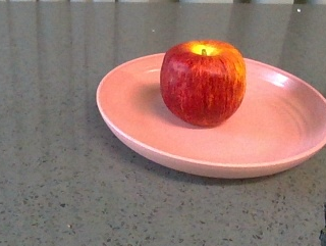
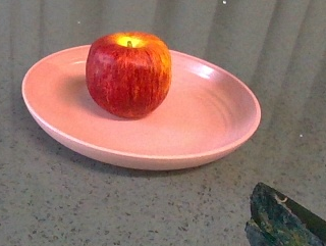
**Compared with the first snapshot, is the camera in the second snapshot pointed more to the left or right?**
right

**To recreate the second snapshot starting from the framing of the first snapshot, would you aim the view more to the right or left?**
right

